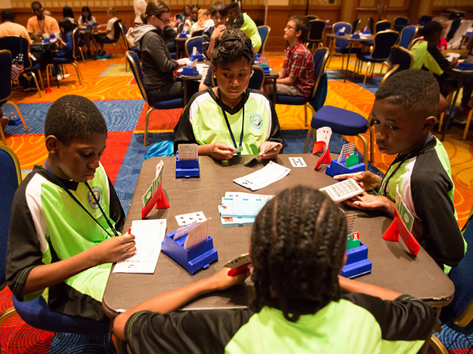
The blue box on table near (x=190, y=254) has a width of 4.1 in.
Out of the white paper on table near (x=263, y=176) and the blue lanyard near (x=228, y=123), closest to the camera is the white paper on table.
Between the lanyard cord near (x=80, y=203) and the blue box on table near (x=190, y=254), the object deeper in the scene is the lanyard cord.
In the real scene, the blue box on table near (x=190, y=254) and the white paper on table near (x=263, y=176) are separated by 20.3 in, point to point.
